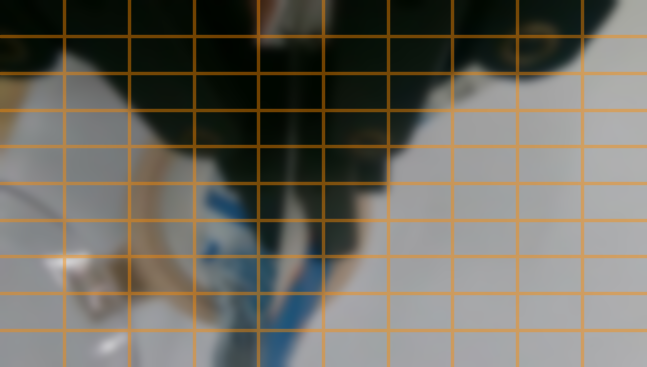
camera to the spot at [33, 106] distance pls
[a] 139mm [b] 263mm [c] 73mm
b
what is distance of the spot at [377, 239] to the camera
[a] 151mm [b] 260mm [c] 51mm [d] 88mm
b
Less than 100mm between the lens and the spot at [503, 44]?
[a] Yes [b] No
a
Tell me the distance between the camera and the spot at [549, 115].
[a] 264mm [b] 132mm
a
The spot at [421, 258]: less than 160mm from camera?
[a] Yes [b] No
b
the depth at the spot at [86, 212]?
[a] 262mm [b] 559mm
a
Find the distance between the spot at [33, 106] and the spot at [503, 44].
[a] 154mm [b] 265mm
b
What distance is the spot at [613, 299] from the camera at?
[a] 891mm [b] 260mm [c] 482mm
b
